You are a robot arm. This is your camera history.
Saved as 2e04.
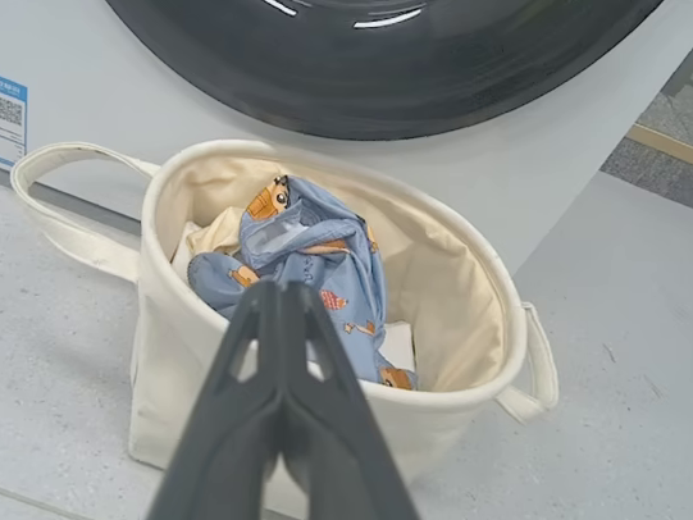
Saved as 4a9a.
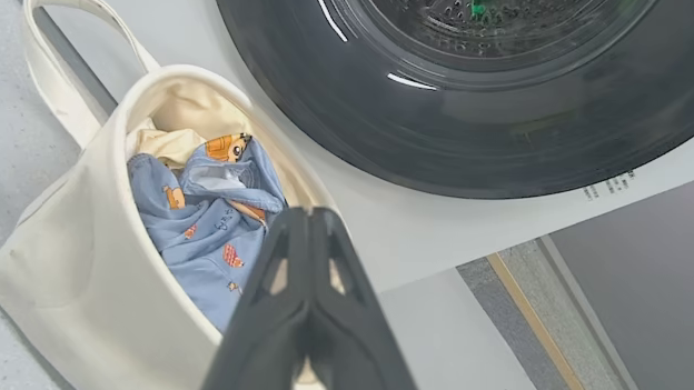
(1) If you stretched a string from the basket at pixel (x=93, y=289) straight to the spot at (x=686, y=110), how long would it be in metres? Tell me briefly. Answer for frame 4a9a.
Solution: Somewhere around 0.496 m.
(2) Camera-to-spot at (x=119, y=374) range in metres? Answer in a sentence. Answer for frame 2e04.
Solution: The depth is 0.596 m.
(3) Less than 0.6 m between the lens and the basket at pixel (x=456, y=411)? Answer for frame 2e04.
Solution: yep
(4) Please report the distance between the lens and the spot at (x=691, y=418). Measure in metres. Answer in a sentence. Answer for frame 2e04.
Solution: It's about 0.857 m away.
